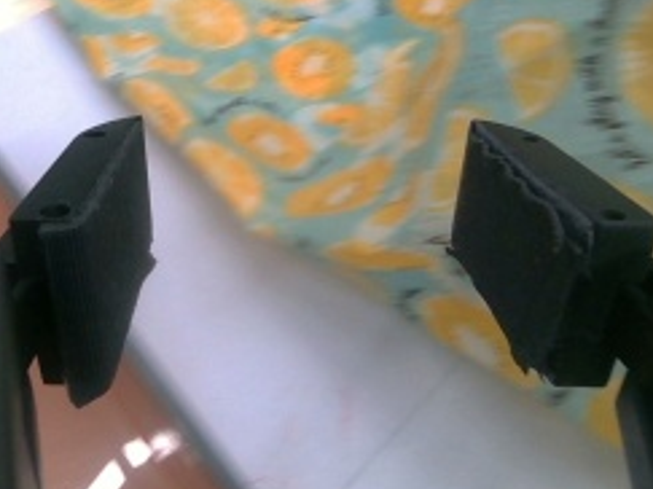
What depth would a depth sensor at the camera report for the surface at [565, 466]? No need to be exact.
24 cm

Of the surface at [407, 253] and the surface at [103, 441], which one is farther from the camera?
the surface at [407, 253]

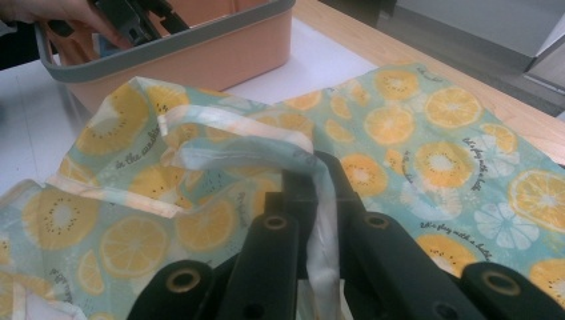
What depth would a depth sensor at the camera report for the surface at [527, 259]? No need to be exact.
20 cm

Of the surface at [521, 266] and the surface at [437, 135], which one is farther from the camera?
the surface at [437, 135]

